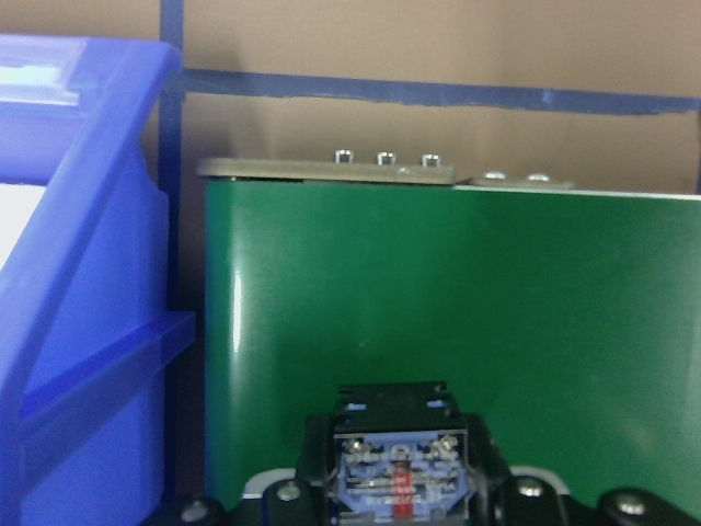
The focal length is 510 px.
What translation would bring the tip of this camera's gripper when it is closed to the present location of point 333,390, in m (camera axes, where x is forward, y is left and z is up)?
(0.002, 0.019, 0.017)

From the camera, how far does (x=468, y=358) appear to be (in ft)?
0.536

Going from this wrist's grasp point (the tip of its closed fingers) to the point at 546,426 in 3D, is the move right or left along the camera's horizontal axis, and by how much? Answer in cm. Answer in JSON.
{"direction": "right", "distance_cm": 5.1}

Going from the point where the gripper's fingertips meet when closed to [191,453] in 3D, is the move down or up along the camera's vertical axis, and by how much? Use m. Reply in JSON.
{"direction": "down", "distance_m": 0.030}

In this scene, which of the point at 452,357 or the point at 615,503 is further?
the point at 452,357

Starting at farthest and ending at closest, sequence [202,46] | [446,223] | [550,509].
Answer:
[202,46]
[446,223]
[550,509]

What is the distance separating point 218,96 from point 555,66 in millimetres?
152

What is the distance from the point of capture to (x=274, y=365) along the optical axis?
161 millimetres

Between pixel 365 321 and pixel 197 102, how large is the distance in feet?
0.432

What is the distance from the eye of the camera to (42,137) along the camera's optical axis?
0.169 m

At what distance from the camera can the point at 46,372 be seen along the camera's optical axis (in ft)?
0.406

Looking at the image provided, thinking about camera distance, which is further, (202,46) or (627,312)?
(202,46)

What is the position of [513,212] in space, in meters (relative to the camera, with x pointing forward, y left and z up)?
(0.159, -0.050, 0.017)

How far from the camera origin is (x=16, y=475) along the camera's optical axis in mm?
99

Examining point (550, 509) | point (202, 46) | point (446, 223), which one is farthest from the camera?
point (202, 46)

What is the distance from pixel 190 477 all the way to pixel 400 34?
0.733 feet

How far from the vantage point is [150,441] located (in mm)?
214

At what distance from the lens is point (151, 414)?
215mm

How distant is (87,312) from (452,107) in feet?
0.556

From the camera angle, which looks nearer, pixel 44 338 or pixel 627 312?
pixel 44 338

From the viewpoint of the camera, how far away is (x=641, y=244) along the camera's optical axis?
162 mm

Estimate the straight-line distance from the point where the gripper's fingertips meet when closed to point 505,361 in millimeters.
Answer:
45

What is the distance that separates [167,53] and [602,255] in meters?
0.159

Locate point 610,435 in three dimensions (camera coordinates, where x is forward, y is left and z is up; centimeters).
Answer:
(16.8, -8.5, -5.7)

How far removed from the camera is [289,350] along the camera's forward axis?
0.526 ft

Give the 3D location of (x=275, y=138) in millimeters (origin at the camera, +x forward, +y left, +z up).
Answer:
(227, 35, 56)

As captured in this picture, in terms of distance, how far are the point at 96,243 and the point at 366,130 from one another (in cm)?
12.4
